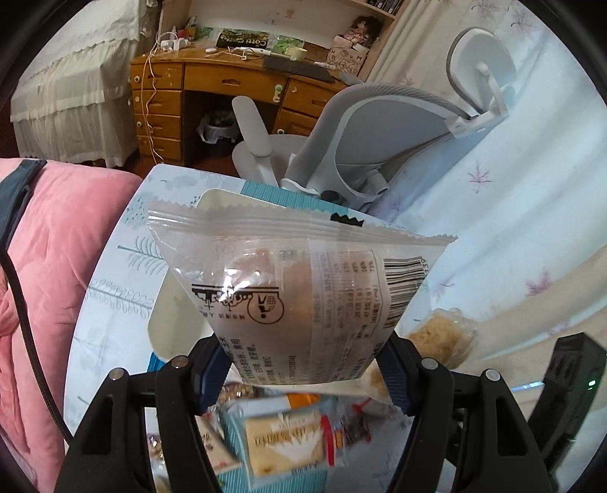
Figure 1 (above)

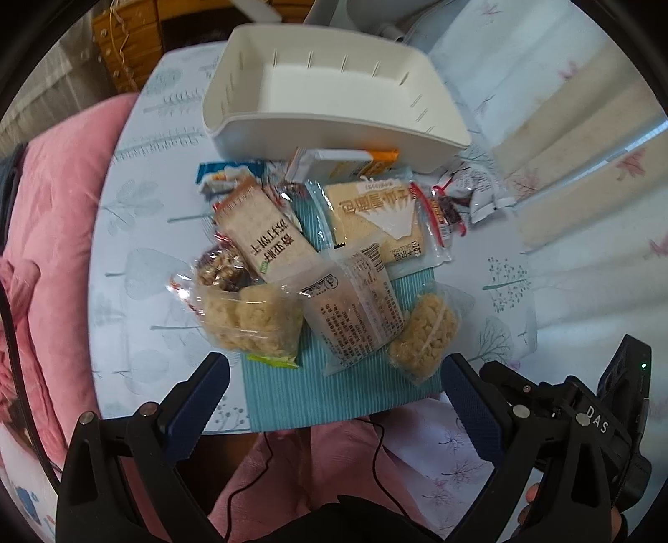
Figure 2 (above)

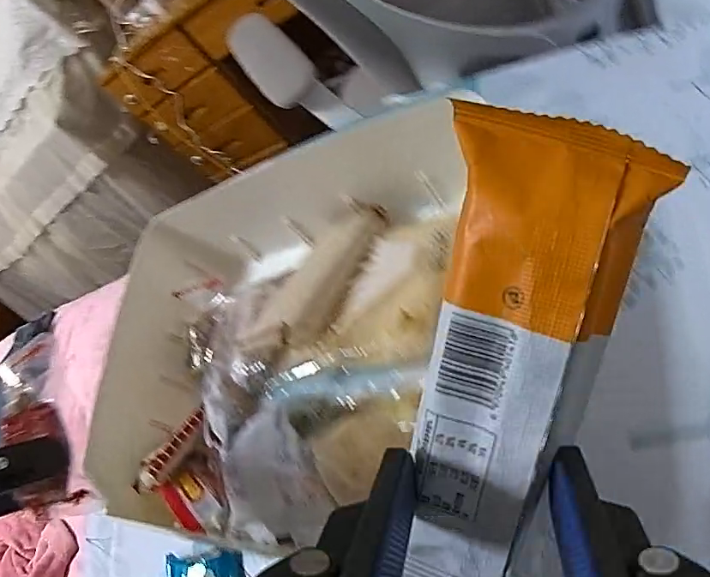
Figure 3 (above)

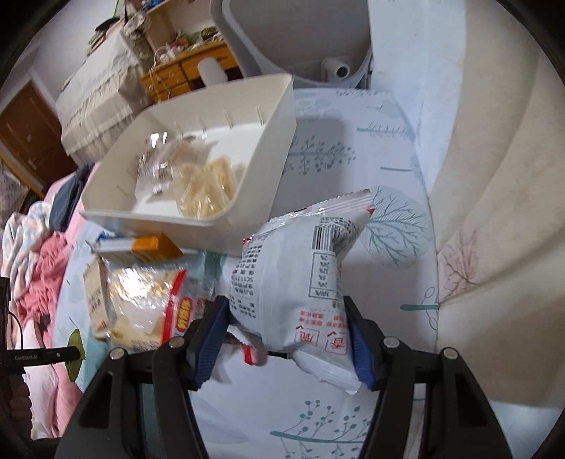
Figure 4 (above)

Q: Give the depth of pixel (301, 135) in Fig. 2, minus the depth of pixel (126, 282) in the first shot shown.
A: -72 mm.
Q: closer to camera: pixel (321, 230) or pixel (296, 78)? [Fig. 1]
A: Pixel (321, 230).
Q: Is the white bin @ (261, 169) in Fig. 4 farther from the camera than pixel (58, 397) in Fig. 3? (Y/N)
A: N.
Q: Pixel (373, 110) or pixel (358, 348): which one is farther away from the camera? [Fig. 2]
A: Pixel (373, 110).
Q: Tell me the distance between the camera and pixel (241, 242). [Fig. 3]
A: 447 mm.
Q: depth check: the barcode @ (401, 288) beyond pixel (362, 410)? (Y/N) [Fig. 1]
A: N.
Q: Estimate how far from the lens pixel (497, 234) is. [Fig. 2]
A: 355 mm.
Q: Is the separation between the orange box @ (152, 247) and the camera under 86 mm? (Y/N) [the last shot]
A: N.
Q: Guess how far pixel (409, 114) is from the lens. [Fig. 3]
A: 304 mm.
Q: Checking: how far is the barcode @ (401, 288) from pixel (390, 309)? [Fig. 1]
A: 8 mm.
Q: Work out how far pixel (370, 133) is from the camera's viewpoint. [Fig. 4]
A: 276 mm.
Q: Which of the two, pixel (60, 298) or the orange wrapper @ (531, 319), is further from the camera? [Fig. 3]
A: Pixel (60, 298).
